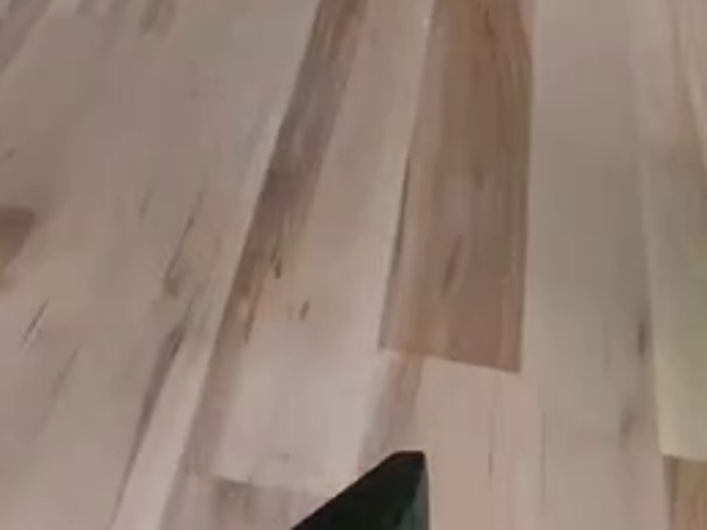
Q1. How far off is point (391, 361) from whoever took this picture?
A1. 25.5 cm.

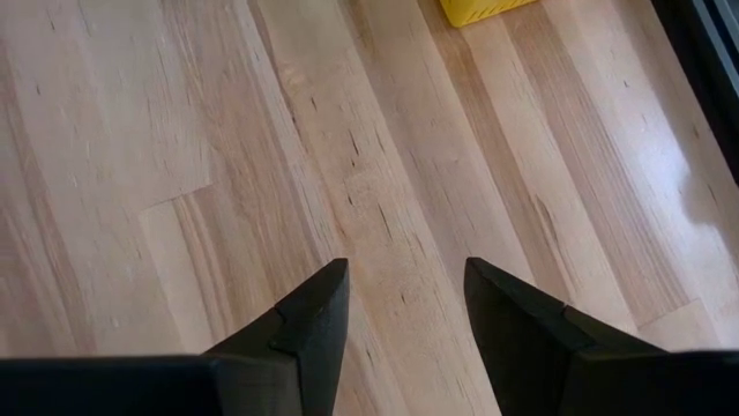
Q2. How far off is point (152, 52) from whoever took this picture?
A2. 19.2 cm.

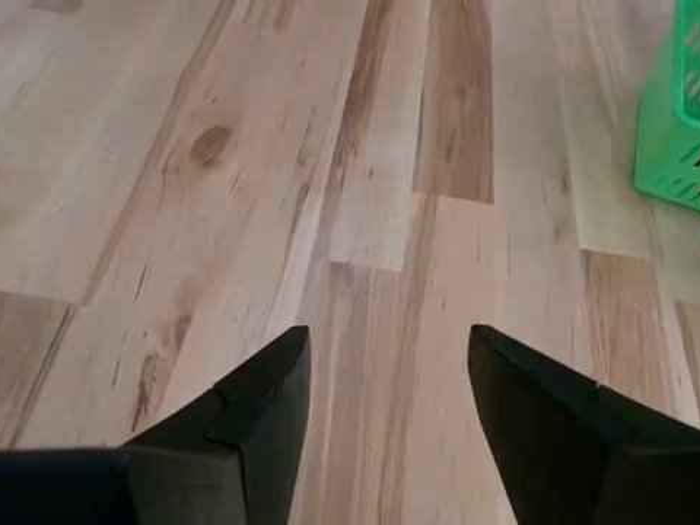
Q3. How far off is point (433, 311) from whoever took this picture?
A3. 21.2 cm.

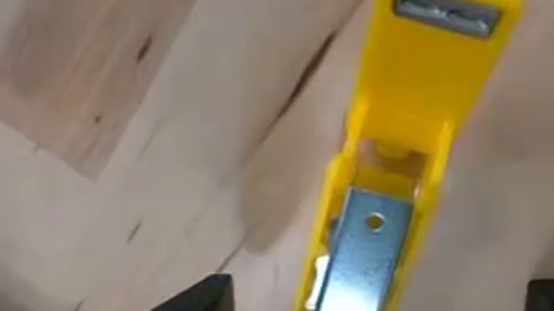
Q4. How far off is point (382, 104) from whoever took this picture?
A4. 8.6 cm.

